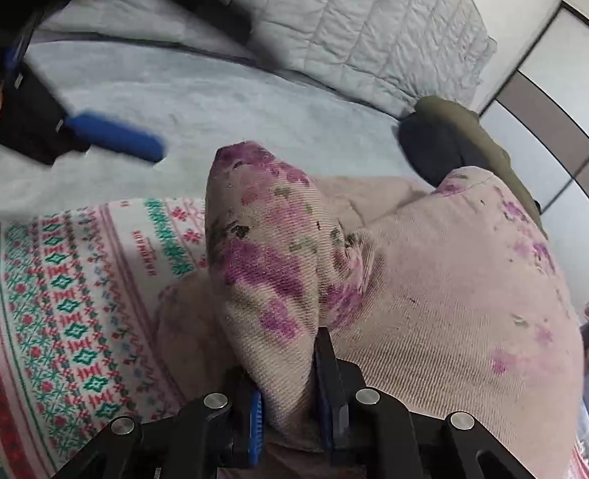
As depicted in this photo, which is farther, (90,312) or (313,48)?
(313,48)

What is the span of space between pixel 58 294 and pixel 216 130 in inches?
10.69

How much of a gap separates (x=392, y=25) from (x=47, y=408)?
93.3cm

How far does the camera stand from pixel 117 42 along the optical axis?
12.75 inches

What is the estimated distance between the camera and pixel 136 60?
1.140 ft

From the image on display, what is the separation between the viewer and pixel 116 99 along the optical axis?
0.296 metres

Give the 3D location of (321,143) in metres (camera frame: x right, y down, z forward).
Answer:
(0.044, -0.158, 0.485)

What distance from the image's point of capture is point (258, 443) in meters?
0.064

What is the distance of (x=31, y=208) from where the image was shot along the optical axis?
0.167 meters

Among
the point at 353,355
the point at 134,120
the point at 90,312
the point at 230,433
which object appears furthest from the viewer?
the point at 134,120

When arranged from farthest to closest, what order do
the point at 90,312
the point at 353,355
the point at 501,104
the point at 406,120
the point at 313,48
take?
1. the point at 501,104
2. the point at 406,120
3. the point at 313,48
4. the point at 90,312
5. the point at 353,355

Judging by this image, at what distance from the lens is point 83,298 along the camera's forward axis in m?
0.153

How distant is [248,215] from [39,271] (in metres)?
0.157

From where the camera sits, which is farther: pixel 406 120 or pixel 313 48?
pixel 406 120

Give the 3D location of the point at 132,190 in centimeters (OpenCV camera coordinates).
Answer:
(-13.5, -4.2, 22.9)

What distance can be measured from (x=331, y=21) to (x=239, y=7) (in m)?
0.226

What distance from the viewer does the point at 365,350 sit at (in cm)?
11.7

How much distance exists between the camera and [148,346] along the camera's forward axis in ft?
0.516

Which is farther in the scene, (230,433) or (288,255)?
(288,255)

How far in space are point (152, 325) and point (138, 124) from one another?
23.4cm

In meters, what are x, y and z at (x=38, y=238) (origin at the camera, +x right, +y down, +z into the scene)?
(-0.176, -0.004, 0.157)

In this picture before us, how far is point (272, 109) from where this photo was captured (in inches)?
18.88

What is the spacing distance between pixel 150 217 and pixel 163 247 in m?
0.031
